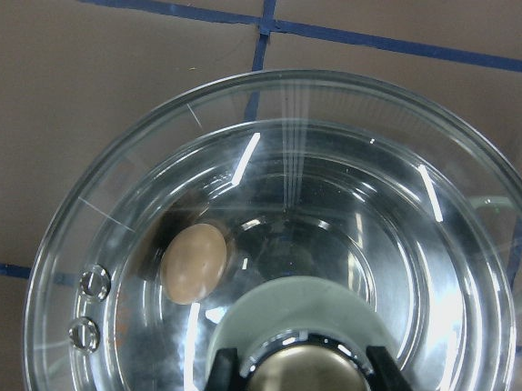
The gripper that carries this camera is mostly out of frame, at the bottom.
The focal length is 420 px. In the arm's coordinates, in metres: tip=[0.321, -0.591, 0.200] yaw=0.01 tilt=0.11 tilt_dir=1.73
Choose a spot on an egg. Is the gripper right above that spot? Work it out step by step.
Egg: at (193, 261)
Where the gripper would land: (301, 373)
Error right in the image ~ -0.061 m
Error up in the image ~ 0.035 m
Image right, in the arm's axes = (cos(yaw), sin(yaw)) = (cos(0.01), sin(0.01)) = (1.000, 0.010)
Image up, in the arm's axes = (-sin(yaw), cos(yaw)) = (-0.010, 1.000)
Move = error right * image right + error up * image up = -0.061 * (1.000, 0.010) + 0.035 * (-0.010, 1.000) = (-0.061, 0.034) m
Target = tip + move = (0.321, -0.591) + (-0.061, 0.034) = (0.260, -0.557) m
Distance to move = sqrt((-0.061)**2 + 0.034**2) = 0.070 m
Lined up (within 0.02 m)? 0.070 >= 0.02, so no
